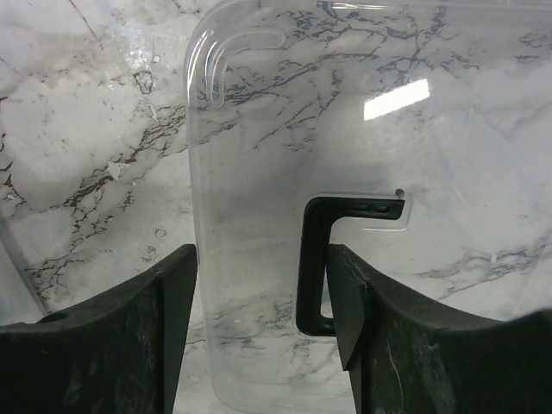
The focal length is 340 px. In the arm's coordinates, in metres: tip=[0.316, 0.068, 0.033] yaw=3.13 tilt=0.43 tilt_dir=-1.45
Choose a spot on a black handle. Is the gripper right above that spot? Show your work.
Black handle: at (323, 210)
Going straight down, the gripper lands at: (265, 228)
Offset right in the image ≈ 0.028 m
Offset up in the image ≈ 0.012 m
Image right, in the arm's axes = (cos(yaw), sin(yaw)) = (cos(3.13), sin(3.13)) = (-1.000, 0.012)
Image up, in the arm's axes = (-sin(yaw), cos(yaw)) = (-0.012, -1.000)
Move = offset right × image right + offset up × image up = 0.028 × (-1.000, 0.012) + 0.012 × (-0.012, -1.000) = (-0.028, -0.012) m
New position = tip + move = (0.316, 0.068) + (-0.028, -0.012) = (0.288, 0.056) m
Distance to move = √((-0.028)² + (-0.012)²) = 0.030 m
Lined up (within 0.02 m)? 0.030 ≥ 0.02, so no
